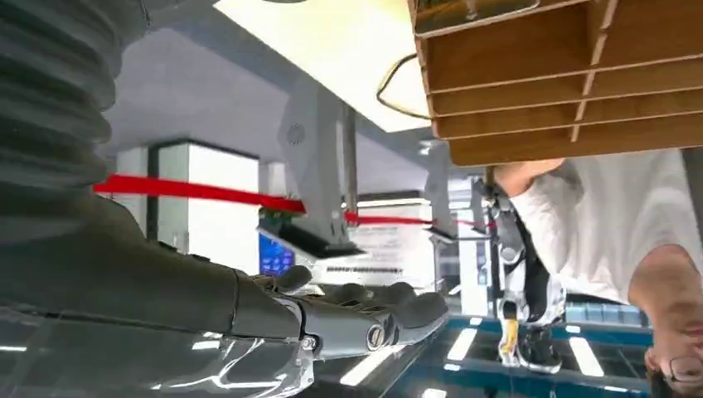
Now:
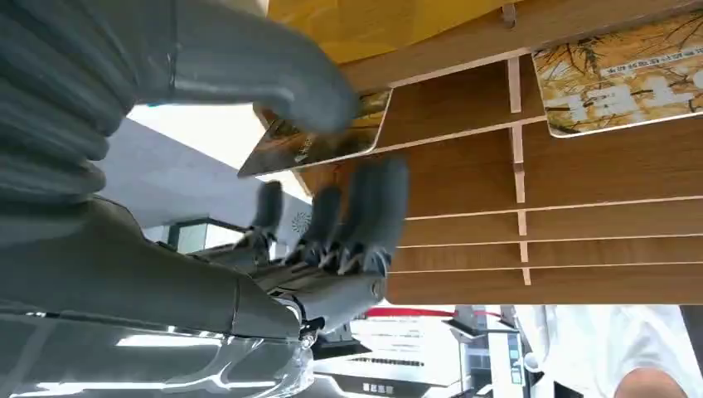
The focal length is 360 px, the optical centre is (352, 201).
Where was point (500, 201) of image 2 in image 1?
[576, 64]
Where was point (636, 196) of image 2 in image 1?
[685, 53]
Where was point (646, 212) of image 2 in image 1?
[683, 70]
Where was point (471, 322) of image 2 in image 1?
[450, 228]
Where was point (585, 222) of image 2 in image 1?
[635, 81]
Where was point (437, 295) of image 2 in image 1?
[497, 155]
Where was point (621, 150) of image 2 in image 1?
[678, 18]
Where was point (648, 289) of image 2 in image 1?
[666, 137]
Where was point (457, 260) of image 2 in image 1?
[521, 122]
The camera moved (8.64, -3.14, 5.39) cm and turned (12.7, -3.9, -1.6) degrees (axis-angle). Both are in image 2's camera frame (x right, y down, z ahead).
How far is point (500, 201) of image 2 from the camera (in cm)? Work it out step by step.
Same point in image 1: (576, 64)
Lens distortion: small
With the camera's turn undone = (576, 64) rotated by (-12.7, 3.9, 1.6) degrees = (600, 152)
Parallax in x = 600 − 500 = 100 px
Pixels from centre = 600 − 352 = 248 px
Depth = (focal length × move right − pixels from centre × move ahead) / parallax = (360 × 8.64 − 248 × 5.39) / 100 = (3110.4 − 1336.72) / 100 = 1773.68 / 100 = 17.7 cm
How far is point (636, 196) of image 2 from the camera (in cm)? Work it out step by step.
Same point in image 1: (685, 53)
Lens distortion: small
With the camera's turn undone = (685, 53) rotated by (-12.7, 3.9, 1.6) degrees = (713, 143)
Parallax in x = 713 − 636 = 77 px
Pixels from centre = 713 − 352 = 361 px
Depth = (focal length × move right − pixels from centre × move ahead) / parallax = (360 × 8.64 − 361 × 5.39) / 77 = (3110.4 − 1945.79) / 77 = 1164.61 / 77 = 15.1 cm
